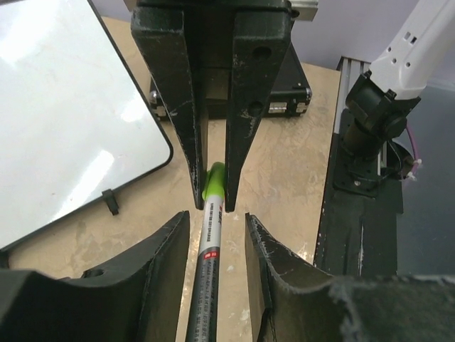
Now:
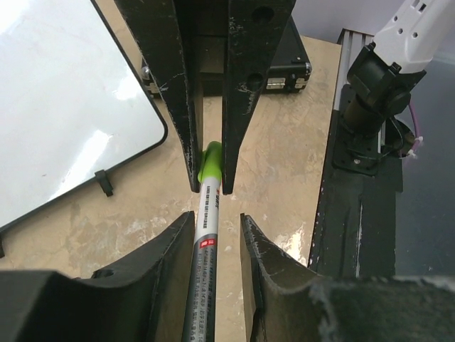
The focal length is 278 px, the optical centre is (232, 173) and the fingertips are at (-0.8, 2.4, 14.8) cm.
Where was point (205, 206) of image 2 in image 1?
[208, 221]
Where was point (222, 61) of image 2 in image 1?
[227, 89]
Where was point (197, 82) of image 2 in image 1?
[203, 107]
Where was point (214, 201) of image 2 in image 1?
[217, 217]
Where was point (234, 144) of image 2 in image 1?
[236, 164]
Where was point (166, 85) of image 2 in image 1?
[175, 110]
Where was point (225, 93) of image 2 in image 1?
[228, 118]
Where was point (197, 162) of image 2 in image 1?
[202, 181]
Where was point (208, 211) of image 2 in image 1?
[212, 226]
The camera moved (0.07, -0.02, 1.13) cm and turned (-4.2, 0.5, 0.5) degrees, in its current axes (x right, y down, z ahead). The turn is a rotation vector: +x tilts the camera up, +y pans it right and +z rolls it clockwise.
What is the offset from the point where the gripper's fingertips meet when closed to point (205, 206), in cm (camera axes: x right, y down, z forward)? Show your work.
Same point in image 1: (208, 221)
Lens distortion: small
Corrected for the turn = (208, 221) rotated by (4.2, -0.5, -0.5) degrees = (206, 200)
Parallax in y = 200 − 206 = -6 px, too small to triangulate
Estimated depth ≈ 13.4 cm
Right of the camera = (x − centre x) × depth ÷ focal length = (205 − 232) × 13.4 ÷ 278 = -1.3 cm
Down from the camera = (y − centre y) × depth ÷ focal length = (206 − 173) × 13.4 ÷ 278 = 1.6 cm
Offset = (right, down, depth) − fingertips = (-1.3, 1.6, 13.4) − (-0.8, 2.4, 14.8) = (-0.5, -0.8, -1.4) cm
Between the fingers? maybe
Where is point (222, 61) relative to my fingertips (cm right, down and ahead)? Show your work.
Same point in image 1: (227, 89)
Lens distortion: small
Corrected for the turn = (227, 89) rotated by (4.2, -0.5, -0.5) degrees = (224, 66)
Parallax in y = 66 − 61 = 5 px, too small to triangulate
Estimated depth ≈ 14.7 cm
Right of the camera = (x − centre x) × depth ÷ focal length = (222 − 232) × 14.7 ÷ 278 = -0.5 cm
Down from the camera = (y − centre y) × depth ÷ focal length = (61 − 173) × 14.7 ÷ 278 = -5.9 cm
Offset = (right, down, depth) − fingertips = (-0.5, -5.9, 14.7) − (-0.8, 2.4, 14.8) = (0.3, -8.3, -0.1) cm
Between the fingers? no
